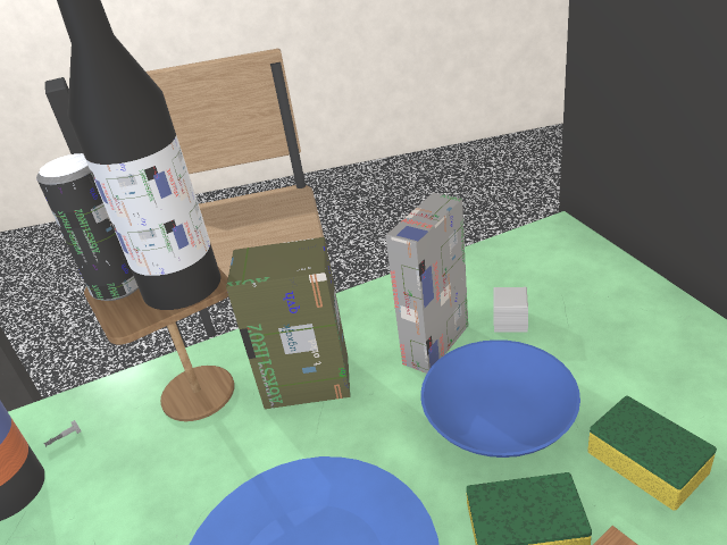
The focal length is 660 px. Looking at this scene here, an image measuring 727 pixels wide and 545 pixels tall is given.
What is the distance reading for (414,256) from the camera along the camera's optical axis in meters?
0.627

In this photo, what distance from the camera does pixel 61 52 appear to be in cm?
256.3

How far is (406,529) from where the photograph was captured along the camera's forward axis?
554mm

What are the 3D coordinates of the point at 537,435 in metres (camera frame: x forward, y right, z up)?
(0.621, 0.166, -0.155)

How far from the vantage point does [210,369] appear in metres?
0.757

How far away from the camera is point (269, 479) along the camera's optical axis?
61.3 centimetres

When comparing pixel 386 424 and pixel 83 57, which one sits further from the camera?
pixel 386 424

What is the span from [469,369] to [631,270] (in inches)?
10.82

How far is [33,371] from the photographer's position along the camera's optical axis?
210.6 centimetres

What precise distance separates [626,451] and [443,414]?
173 mm

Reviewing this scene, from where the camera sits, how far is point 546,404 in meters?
0.649

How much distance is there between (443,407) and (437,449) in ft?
0.148

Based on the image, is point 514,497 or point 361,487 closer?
point 514,497

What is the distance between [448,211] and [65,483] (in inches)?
18.37

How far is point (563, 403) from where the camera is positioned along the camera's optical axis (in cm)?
63.4

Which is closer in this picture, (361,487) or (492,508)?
(492,508)

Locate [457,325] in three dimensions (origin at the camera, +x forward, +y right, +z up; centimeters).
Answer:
(74.3, 10.7, -6.0)
